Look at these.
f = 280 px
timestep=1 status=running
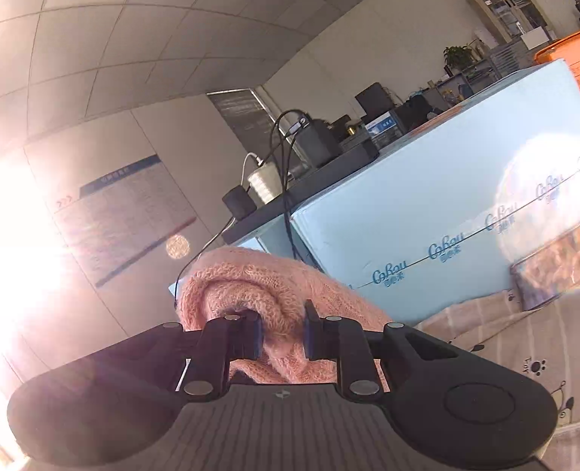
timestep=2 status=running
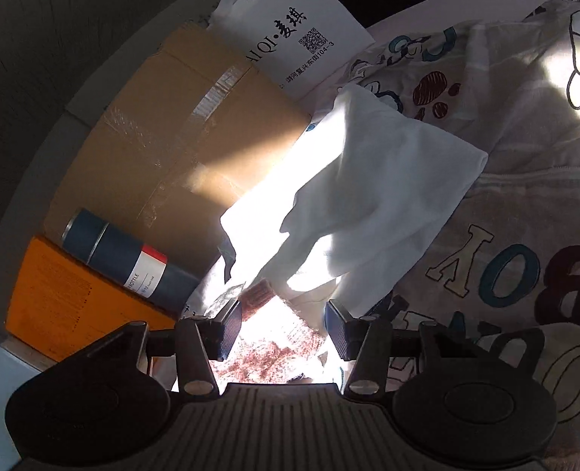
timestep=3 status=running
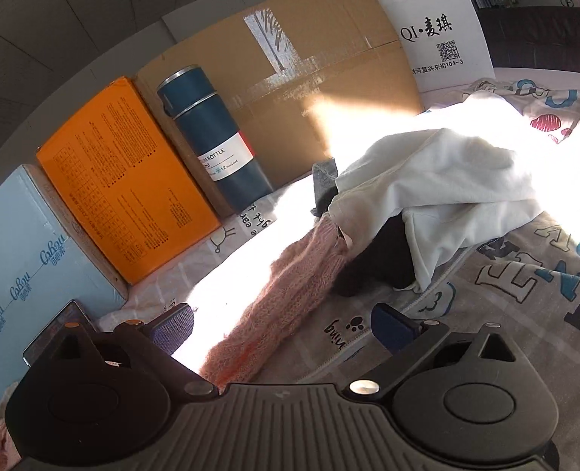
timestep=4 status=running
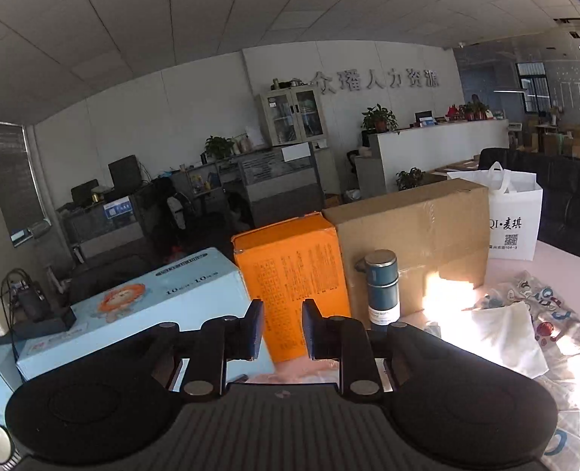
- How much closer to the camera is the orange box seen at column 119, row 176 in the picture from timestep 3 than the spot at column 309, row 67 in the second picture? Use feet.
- 0.4 feet
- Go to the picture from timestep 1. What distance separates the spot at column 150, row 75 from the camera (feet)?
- 6.8 feet
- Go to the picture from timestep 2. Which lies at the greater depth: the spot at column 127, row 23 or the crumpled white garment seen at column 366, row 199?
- the spot at column 127, row 23
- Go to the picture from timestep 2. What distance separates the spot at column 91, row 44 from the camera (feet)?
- 6.8 feet
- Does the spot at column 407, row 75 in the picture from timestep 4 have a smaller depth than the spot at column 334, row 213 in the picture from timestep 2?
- no
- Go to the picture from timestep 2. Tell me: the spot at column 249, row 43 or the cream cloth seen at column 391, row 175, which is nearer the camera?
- the cream cloth seen at column 391, row 175
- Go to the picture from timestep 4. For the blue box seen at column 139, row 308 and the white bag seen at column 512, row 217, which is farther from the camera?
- the white bag
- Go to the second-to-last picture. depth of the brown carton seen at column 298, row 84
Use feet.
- 1.2 feet
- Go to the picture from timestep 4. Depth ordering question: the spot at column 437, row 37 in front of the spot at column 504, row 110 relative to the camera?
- yes
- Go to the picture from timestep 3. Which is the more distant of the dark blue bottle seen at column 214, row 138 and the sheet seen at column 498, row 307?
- the dark blue bottle
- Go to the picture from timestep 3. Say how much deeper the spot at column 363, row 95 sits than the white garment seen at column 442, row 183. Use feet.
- 0.8 feet
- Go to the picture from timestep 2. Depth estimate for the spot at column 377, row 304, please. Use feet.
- 0.5 feet
